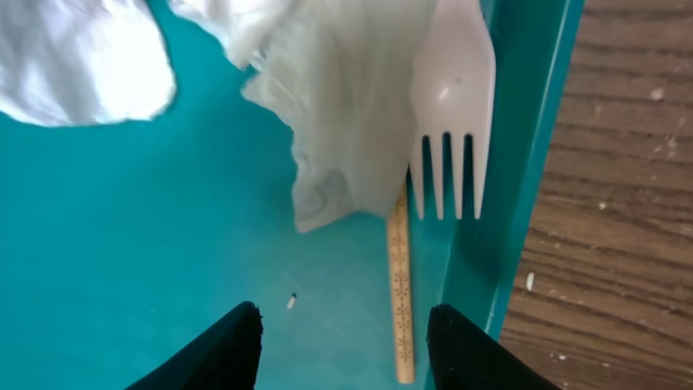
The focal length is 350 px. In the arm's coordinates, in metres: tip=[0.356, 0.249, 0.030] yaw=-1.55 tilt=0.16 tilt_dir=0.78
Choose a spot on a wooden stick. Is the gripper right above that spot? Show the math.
Wooden stick: at (401, 283)
Where the gripper would land: (353, 265)
Error right in the picture ≈ 0.017 m
Error up in the picture ≈ -0.004 m
Picture right, in the arm's axes = (cos(yaw), sin(yaw)) = (cos(-1.55), sin(-1.55)) = (0.021, -1.000)
Picture up, in the arm's axes = (-sin(yaw), cos(yaw)) = (1.000, 0.021)
Move = error right × picture right + error up × picture up = 0.017 × (0.021, -1.000) + (-0.004) × (1.000, 0.021) = (-0.004, -0.017) m
Target = tip + move = (0.356, 0.249) + (-0.004, -0.017) = (0.352, 0.232) m
Length of the move = √((-0.004)² + (-0.017)²) = 0.017 m
Lined up (within 0.02 m)? 0.017 < 0.02, so yes
